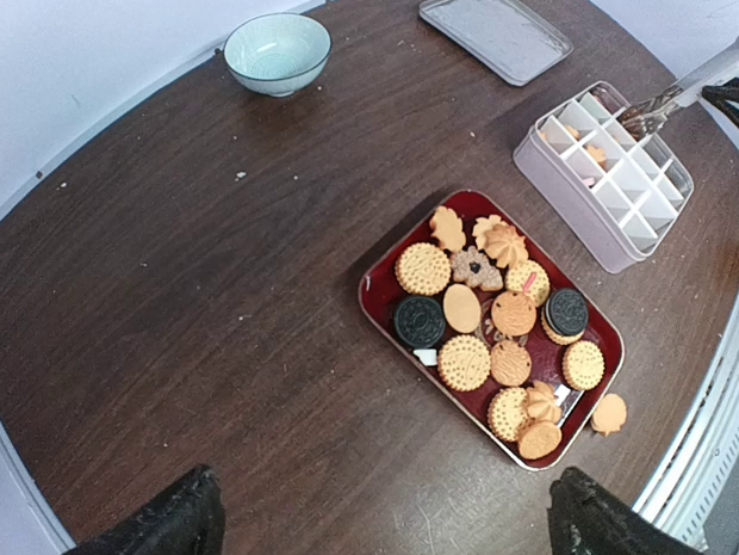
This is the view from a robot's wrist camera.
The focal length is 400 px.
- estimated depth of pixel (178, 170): 37 cm
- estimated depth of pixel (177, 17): 36 cm
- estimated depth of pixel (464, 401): 33 cm
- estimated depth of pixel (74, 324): 31 cm
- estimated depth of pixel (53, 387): 29 cm
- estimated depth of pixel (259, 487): 29 cm
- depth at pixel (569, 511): 8 cm
